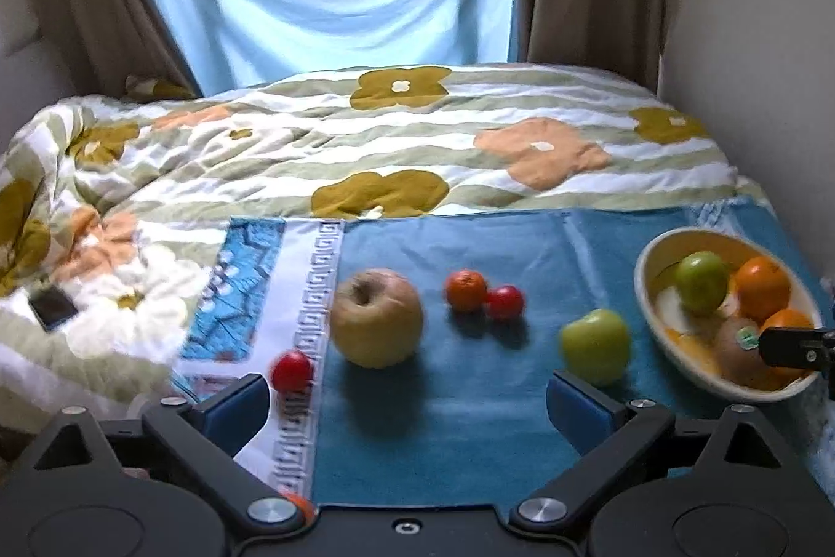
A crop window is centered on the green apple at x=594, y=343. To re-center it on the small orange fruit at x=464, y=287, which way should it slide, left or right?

left

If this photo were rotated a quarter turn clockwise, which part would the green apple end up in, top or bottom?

bottom

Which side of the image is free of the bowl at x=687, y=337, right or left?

left

